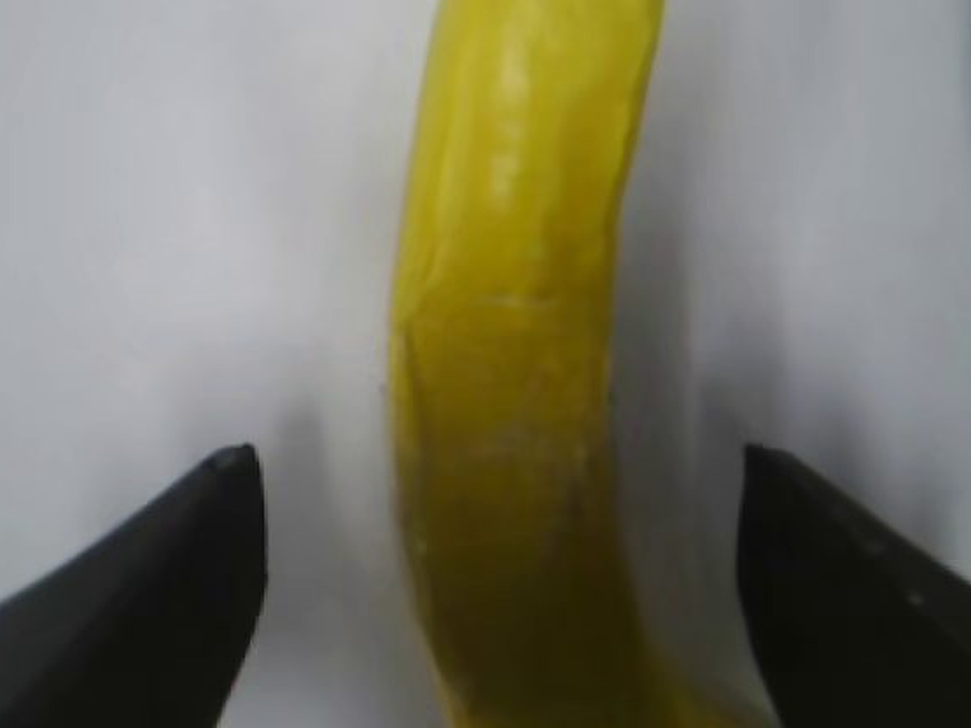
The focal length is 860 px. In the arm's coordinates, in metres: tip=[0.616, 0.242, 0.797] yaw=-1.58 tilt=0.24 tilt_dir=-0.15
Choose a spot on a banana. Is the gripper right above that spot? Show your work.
Banana: at (518, 328)
Going straight down, the gripper lands at: (503, 512)
Gap right in the picture ≈ 0.002 m
Gap up in the picture ≈ 0.026 m
Picture right, in the arm's axes = (cos(yaw), sin(yaw)) = (cos(-1.58), sin(-1.58)) = (-0.009, -1.000)
Picture up, in the arm's axes = (-sin(yaw), cos(yaw)) = (1.000, -0.009)
Move = gap right × picture right + gap up × picture up = 0.002 × (-0.009, -1.000) + 0.026 × (1.000, -0.009) = (0.026, -0.002) m
Target = tip + move = (0.616, 0.242) + (0.026, -0.002) = (0.642, 0.240) m
Length of the move = √(0.026² + (-0.002)²) = 0.026 m
Lined up (within 0.02 m)? 0.026 ≥ 0.02, so no
